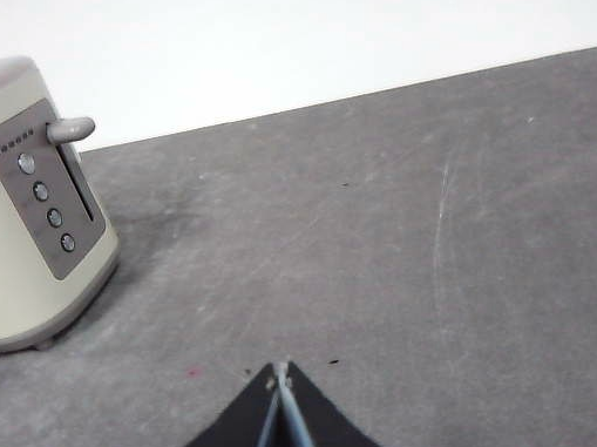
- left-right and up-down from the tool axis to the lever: Left 15 cm and up 3 cm.
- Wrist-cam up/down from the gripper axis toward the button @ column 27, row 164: Up.
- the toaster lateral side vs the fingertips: Left.
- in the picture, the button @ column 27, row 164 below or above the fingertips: Above.
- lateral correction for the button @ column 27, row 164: Left.
